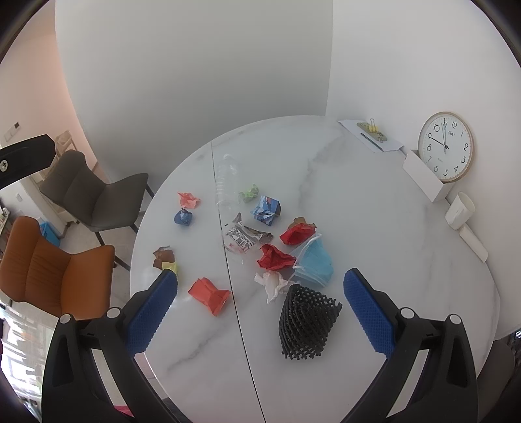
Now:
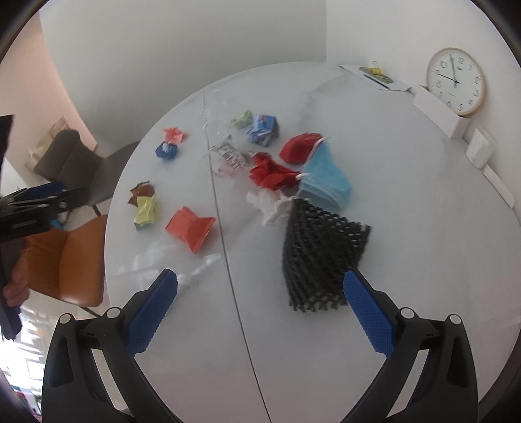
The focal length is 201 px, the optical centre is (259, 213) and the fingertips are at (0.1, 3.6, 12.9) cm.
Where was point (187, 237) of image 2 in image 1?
[208, 304]
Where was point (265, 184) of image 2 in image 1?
[269, 269]
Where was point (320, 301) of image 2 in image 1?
[303, 352]
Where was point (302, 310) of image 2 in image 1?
[290, 358]
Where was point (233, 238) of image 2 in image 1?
[243, 306]
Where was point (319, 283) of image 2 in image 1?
[304, 340]
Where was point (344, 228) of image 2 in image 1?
[324, 303]
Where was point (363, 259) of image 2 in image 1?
[334, 327]
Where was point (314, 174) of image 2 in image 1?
[305, 265]
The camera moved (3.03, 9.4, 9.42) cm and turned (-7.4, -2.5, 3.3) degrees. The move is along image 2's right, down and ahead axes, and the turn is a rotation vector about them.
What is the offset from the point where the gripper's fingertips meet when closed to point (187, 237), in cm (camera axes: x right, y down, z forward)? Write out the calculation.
In image 1: (208, 304)
Lens distortion: too large to triangulate
Depth by eye ~ 26.3 cm
Right of the camera ~ -9.9 cm
Down from the camera ~ 3.3 cm
From the fingertips = (right, down, depth) - fingertips = (-9.9, 3.3, 26.3) - (0.1, 3.6, 12.9) = (-10.0, -0.3, 13.4) cm
Between the fingers? no
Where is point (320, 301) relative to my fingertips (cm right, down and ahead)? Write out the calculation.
In image 1: (303, 352)
Lens distortion: too large to triangulate
Depth by eye ~ 18.5 cm
Right of the camera ~ 6.2 cm
Down from the camera ~ 9.0 cm
From the fingertips = (right, down, depth) - fingertips = (6.2, 9.0, 18.5) - (0.1, 3.6, 12.9) = (6.1, 5.4, 5.6) cm
Between the fingers? no
